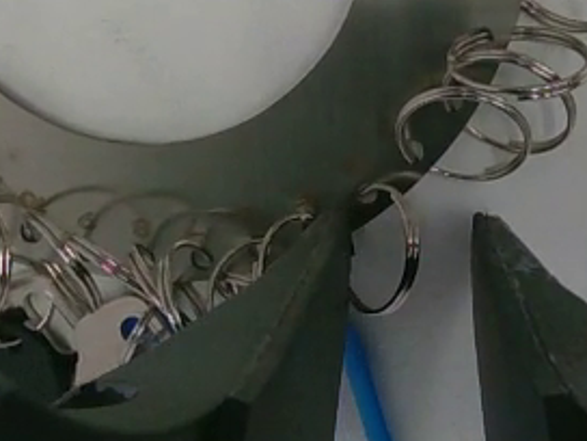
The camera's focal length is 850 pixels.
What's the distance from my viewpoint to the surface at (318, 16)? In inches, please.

That's 5.7 in.

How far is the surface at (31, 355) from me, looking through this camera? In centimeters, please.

Close to 17.6 cm.

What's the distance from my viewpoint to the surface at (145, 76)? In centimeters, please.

15.6 cm.

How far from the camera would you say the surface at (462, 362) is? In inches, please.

It's about 6.2 in away.

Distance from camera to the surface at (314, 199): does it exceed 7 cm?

Yes.

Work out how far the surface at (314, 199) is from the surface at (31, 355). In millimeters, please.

It comes to 66 mm.

